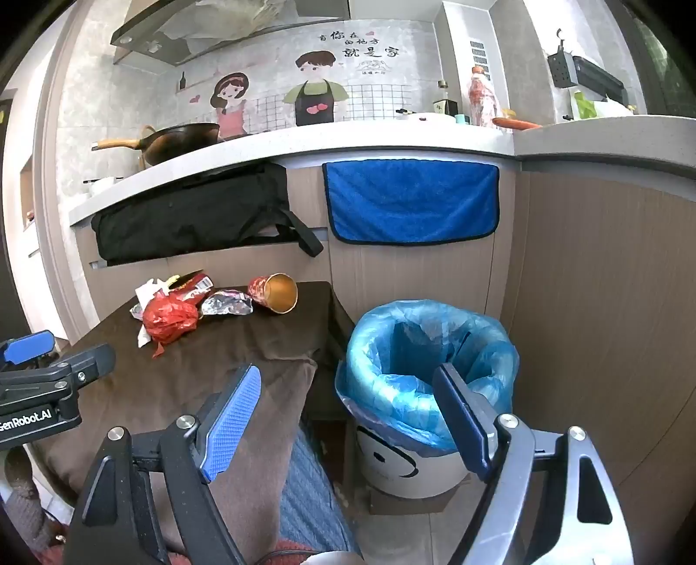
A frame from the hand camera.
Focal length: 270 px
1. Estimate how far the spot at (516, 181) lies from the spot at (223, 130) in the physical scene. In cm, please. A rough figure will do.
113 cm
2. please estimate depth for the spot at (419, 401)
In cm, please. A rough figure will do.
26 cm
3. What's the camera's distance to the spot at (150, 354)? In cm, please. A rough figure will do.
35 cm
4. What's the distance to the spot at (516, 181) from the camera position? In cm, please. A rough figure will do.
45 cm
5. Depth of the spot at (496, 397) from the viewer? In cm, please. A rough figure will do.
25 cm
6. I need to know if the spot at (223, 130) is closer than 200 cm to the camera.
yep
